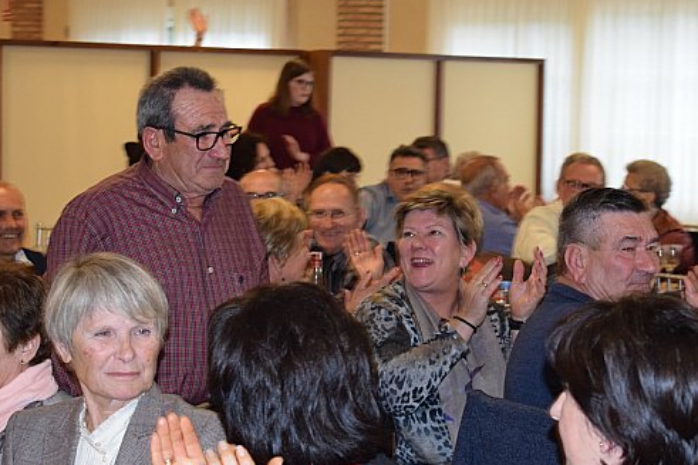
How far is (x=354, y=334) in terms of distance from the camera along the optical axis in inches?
90.8

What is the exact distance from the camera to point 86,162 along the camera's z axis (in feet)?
32.4

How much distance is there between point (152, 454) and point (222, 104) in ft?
5.69

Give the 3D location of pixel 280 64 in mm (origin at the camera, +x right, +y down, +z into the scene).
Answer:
(-538, -1323, 10499)

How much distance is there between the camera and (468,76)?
36.3 ft

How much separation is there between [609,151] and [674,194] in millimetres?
781

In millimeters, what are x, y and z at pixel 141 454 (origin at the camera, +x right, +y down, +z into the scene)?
(-434, 464, 2782)

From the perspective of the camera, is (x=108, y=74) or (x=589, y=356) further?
(x=108, y=74)

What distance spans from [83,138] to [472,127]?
3277 millimetres

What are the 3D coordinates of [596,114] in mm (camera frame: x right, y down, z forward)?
(2283, -1089, 12253)

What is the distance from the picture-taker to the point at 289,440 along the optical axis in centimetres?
224

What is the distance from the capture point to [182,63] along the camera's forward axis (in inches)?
392

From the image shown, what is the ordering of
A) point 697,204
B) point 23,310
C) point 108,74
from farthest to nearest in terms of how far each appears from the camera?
1. point 697,204
2. point 108,74
3. point 23,310

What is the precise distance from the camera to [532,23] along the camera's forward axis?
41.2ft

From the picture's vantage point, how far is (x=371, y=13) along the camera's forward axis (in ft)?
43.4

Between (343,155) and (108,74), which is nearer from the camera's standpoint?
(343,155)

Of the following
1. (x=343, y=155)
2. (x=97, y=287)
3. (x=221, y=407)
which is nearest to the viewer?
(x=221, y=407)

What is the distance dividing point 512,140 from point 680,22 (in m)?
1.78

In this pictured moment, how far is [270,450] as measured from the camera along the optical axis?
2247 millimetres

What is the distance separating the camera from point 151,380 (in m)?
2.92

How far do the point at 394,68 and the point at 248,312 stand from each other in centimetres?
853

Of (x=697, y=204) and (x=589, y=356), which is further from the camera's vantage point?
(x=697, y=204)

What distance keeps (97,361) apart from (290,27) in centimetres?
1163
